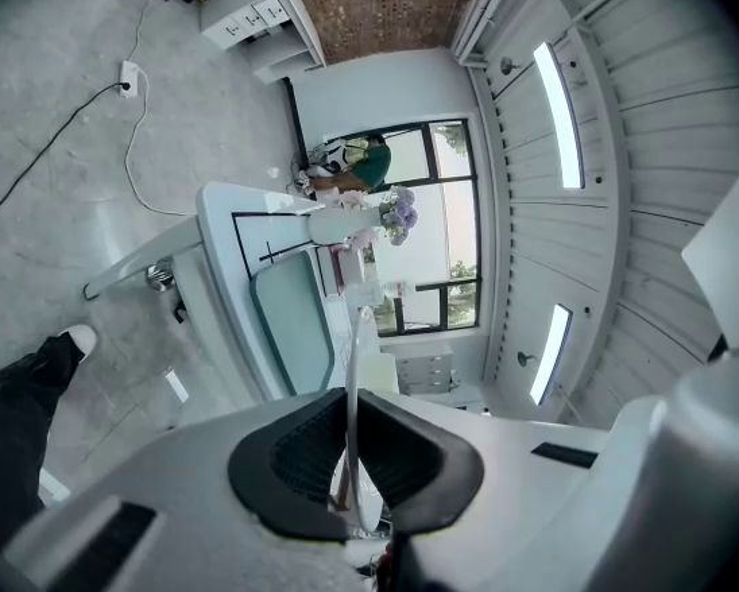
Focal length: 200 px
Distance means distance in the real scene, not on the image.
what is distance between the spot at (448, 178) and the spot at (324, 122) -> The 3D distance between the spot at (448, 178) and the spot at (324, 122) comes to 2.09 m.
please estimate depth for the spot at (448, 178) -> Looking through the camera, the spot at (448, 178) is about 2.89 m away.
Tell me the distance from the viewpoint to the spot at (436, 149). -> The spot at (436, 149) lies at roughly 2.74 m from the camera.
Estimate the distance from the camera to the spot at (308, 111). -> The z-distance from the camera to the spot at (308, 111) is 2.29 m.
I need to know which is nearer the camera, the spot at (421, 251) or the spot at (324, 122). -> Looking at the spot at (421, 251) and the spot at (324, 122), the camera sits closer to the spot at (324, 122).
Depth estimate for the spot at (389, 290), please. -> The camera is separated from the spot at (389, 290) by 3.02 m.
